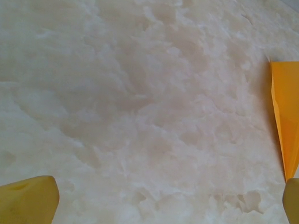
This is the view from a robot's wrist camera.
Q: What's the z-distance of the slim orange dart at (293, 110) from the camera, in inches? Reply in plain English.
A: 13.2 inches.
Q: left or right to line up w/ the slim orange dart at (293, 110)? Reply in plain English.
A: It's right for the slim orange dart at (293, 110).
